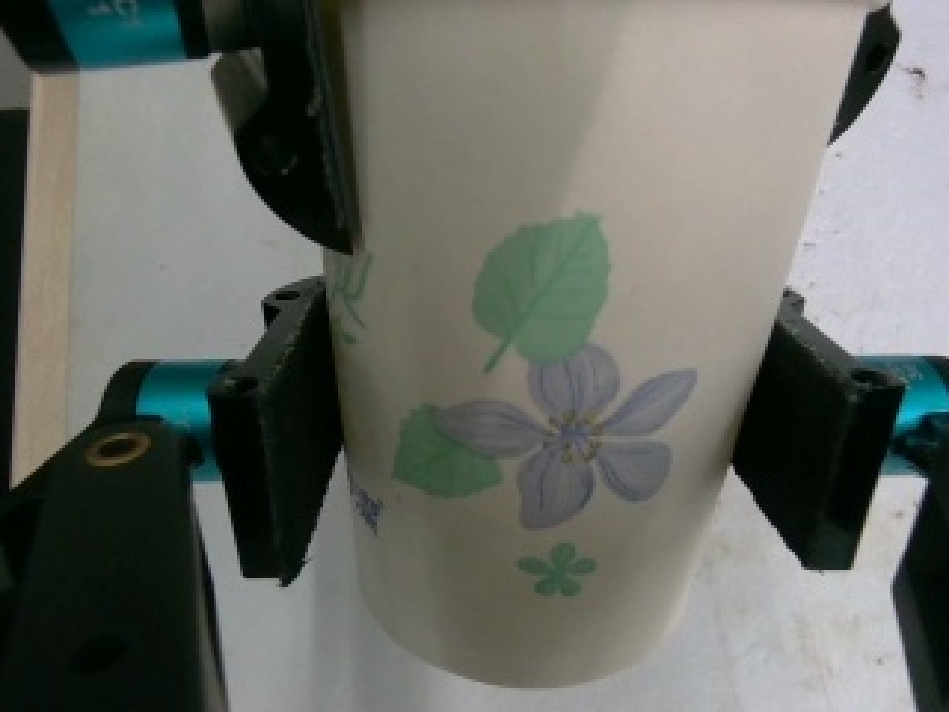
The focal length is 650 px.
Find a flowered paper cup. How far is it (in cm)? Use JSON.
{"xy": [591, 134], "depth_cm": 5.0}
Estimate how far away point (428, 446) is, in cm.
6.5
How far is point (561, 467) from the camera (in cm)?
6.4
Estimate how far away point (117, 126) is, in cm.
16.2
